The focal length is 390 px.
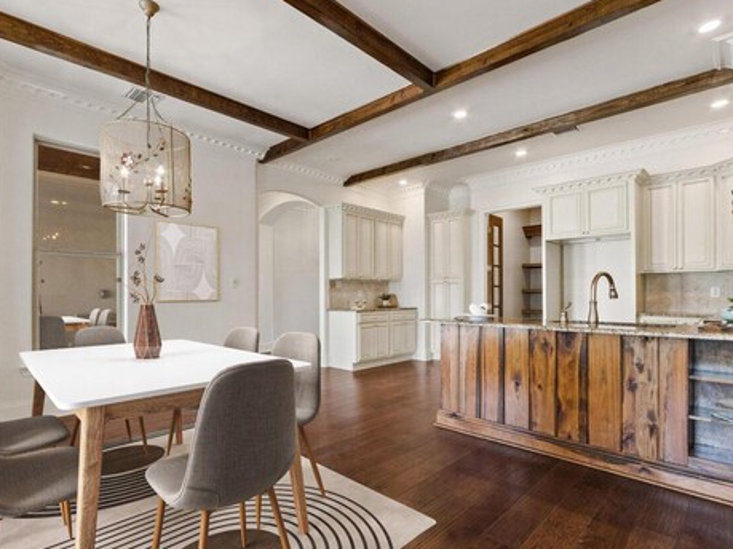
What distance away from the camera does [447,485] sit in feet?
7.83

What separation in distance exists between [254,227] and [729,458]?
4917 millimetres

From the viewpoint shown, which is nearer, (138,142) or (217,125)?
(138,142)

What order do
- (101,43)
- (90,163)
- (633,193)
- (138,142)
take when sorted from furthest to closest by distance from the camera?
1. (633,193)
2. (90,163)
3. (101,43)
4. (138,142)

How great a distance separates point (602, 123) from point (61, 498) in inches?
223

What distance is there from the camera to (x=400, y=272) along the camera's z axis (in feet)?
23.8

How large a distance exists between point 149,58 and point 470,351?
3572mm

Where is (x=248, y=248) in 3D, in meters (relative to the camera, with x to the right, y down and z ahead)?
(-1.59, -0.33, 5.17)

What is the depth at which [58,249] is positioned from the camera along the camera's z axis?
3.68 m

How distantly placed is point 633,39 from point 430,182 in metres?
3.94

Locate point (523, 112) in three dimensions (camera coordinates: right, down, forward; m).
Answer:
(1.64, -1.71, 4.49)

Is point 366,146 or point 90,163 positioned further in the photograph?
point 366,146

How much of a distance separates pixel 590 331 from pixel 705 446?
36.0 inches

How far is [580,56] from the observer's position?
3477 mm

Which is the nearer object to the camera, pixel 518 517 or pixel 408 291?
pixel 518 517

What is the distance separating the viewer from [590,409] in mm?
2769

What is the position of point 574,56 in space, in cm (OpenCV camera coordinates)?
(166, -175, 347)

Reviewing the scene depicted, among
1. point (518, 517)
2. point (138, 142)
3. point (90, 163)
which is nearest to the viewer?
point (518, 517)

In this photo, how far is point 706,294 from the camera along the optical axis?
4961 millimetres

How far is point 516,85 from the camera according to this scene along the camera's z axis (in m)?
3.89

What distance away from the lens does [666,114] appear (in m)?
4.60

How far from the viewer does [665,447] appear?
248 centimetres

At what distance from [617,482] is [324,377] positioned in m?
3.75
